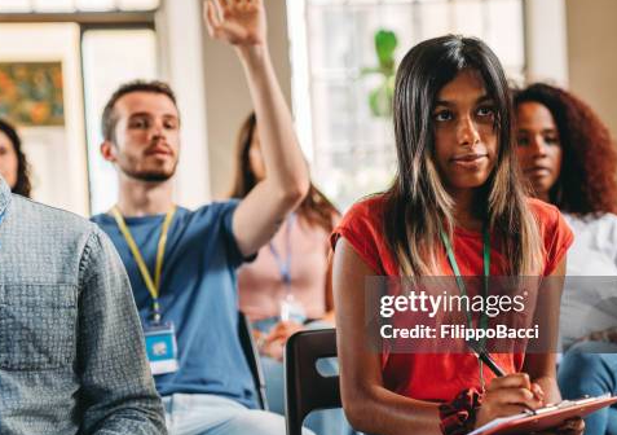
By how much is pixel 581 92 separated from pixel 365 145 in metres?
1.70

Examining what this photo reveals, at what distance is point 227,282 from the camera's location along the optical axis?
2.26 metres

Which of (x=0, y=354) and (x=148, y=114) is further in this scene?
(x=148, y=114)

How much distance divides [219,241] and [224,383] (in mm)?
397

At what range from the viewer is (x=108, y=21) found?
5772 mm

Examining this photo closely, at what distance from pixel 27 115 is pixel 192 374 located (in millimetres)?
4470

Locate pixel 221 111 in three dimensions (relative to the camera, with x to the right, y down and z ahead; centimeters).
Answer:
(-58, -71, 552)

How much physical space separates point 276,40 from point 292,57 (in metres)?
0.18

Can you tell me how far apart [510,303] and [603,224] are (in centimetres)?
112

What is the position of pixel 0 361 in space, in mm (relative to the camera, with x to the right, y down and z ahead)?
(-538, 252, 1423)

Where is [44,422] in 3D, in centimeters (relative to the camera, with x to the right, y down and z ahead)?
(-47, 36, 145)

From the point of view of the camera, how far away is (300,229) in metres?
3.04

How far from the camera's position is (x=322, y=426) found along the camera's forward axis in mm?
2275

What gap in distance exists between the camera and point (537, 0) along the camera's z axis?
21.3 feet

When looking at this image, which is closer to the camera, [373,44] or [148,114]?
[148,114]

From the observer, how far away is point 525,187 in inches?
62.2

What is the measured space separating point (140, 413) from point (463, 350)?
1.96 ft

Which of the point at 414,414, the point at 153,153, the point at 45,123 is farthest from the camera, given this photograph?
the point at 45,123

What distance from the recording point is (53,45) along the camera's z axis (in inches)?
245

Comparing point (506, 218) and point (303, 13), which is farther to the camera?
point (303, 13)

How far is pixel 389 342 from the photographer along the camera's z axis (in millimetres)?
1386

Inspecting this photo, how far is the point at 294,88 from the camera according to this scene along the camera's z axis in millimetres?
5774

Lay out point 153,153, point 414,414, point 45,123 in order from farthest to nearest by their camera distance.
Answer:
point 45,123, point 153,153, point 414,414
